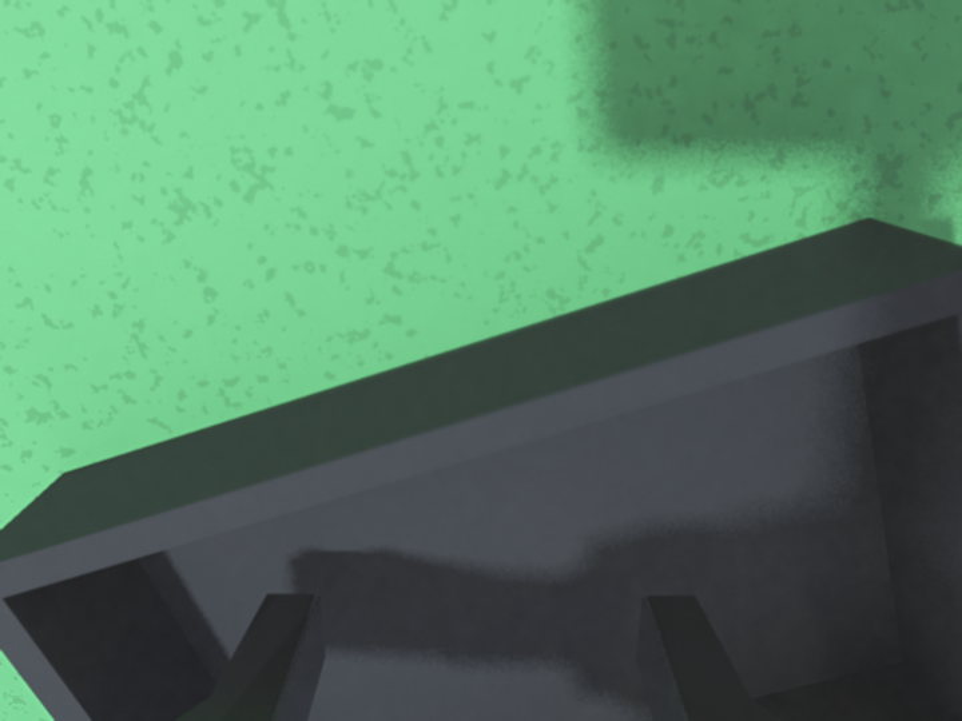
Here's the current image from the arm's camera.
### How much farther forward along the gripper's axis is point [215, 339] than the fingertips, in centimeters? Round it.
2

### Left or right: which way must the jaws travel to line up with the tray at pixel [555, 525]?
right

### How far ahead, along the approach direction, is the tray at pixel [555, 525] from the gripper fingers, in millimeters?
16

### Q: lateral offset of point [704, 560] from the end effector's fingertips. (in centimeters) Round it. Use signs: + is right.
5

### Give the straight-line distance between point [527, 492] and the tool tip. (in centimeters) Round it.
3

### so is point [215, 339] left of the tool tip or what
Yes

